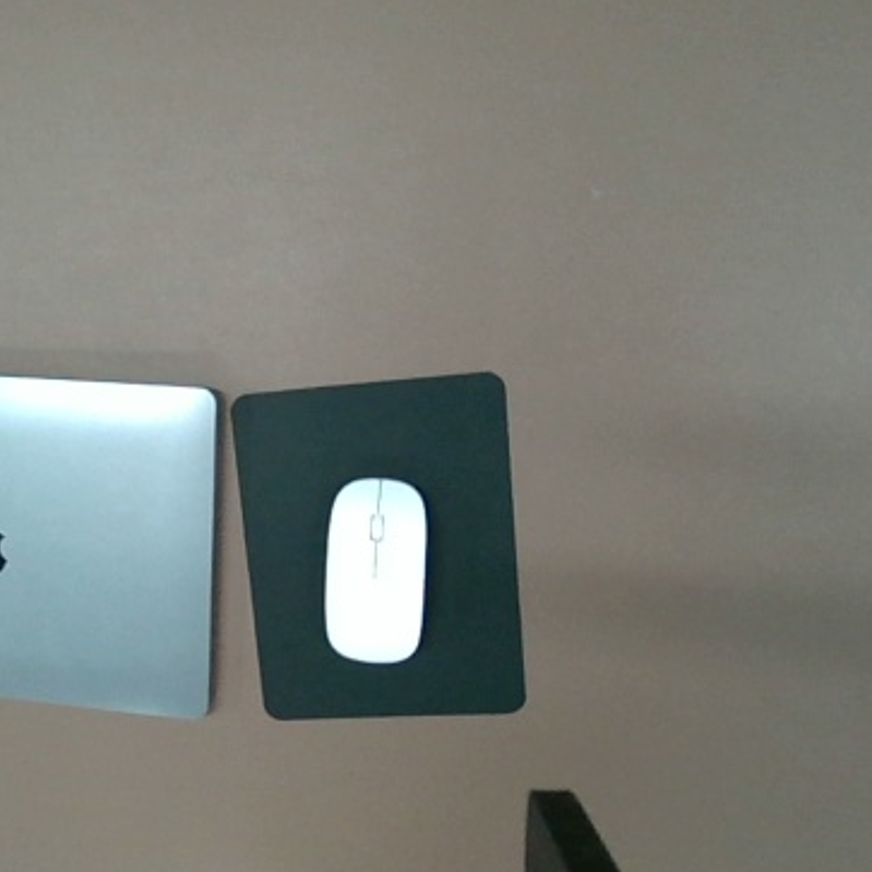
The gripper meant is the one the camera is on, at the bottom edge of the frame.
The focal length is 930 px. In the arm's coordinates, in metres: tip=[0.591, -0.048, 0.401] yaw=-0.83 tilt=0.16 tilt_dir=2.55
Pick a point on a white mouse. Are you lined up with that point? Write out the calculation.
White mouse: pixel (375, 565)
Spot straight below the gripper: (394, 509)
Error right in the picture ≈ -0.011 m
Error up in the picture ≈ -0.034 m
Picture right, in the arm's axes = (cos(yaw), sin(yaw)) = (cos(-0.83), sin(-0.83)) = (0.675, -0.738)
Picture up, in the arm's axes = (-sin(yaw), cos(yaw)) = (0.738, 0.675)
Move = error right × picture right + error up × picture up = -0.011 × (0.675, -0.738) + (-0.034) × (0.738, 0.675) = (-0.033, -0.015) m
Goal = tip + move = (0.591, -0.048) + (-0.033, -0.015) = (0.558, -0.063) m
Length of the move = √((-0.033)² + (-0.015)²) = 0.036 m
Lined up (within 0.02 m)? 0.036 ≥ 0.02, so no
